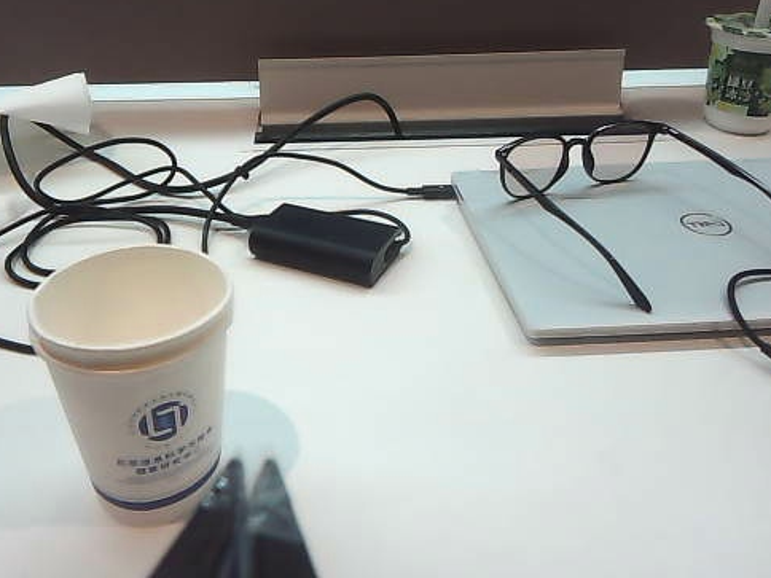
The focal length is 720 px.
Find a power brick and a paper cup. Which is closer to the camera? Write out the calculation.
Power brick: at (325, 244), depth ≈ 45.6 cm
Paper cup: at (133, 371), depth ≈ 24.7 cm
Depths: 24.7 < 45.6
Closer: paper cup
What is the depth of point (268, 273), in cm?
46.5
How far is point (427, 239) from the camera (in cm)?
50.1
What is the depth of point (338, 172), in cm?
60.7
